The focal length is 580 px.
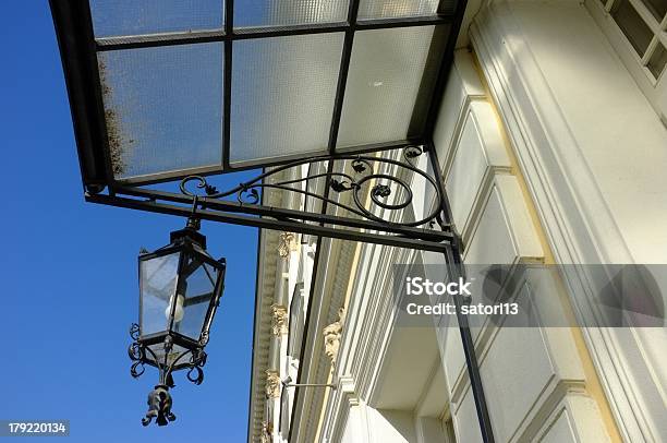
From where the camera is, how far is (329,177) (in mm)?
4051

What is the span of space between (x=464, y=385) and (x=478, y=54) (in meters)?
1.98

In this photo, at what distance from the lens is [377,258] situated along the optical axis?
591cm

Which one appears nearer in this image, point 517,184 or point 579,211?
point 579,211

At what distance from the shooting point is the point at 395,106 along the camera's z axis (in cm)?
402

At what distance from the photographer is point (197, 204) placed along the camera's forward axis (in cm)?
336

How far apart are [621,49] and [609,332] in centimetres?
164

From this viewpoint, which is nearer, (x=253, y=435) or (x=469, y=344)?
(x=469, y=344)

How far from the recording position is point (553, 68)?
283cm

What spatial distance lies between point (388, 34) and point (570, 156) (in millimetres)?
1628

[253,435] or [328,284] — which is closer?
[328,284]

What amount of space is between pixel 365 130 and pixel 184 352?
206 cm

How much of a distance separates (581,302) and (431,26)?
2129mm

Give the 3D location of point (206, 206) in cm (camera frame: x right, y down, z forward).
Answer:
(-75, -9, 341)

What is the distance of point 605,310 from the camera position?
2059 mm

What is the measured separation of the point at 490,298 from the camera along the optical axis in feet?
9.52

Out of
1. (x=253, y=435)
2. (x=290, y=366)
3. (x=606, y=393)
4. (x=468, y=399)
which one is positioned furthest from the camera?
(x=253, y=435)

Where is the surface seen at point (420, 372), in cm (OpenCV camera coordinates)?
(87, 151, 577)

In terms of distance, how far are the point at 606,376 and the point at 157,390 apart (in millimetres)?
1857

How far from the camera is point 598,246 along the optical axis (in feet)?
6.88

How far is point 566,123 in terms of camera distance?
2.53 metres

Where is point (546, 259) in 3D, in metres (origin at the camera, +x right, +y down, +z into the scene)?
(0.95, 0.17, 2.57)

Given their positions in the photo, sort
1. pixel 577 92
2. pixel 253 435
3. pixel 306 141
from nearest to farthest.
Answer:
1. pixel 577 92
2. pixel 306 141
3. pixel 253 435
